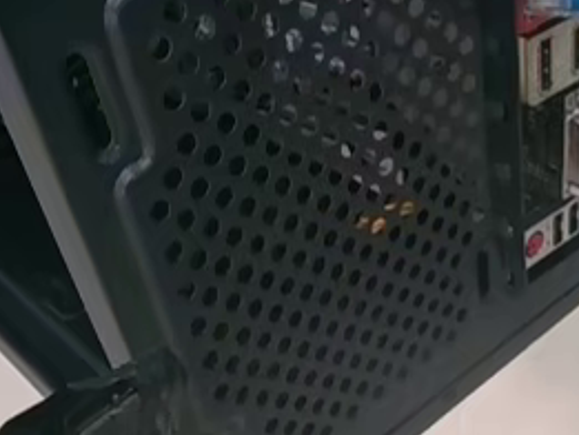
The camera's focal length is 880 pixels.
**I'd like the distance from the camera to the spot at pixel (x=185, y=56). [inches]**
7.2 in

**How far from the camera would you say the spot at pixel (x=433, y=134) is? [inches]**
9.3 in

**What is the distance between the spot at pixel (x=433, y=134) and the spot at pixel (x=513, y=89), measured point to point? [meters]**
0.033 m

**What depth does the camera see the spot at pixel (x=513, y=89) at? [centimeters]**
25.0 cm

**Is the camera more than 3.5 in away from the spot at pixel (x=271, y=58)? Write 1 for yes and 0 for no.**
1

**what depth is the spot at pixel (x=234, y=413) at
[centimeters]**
22.1 cm

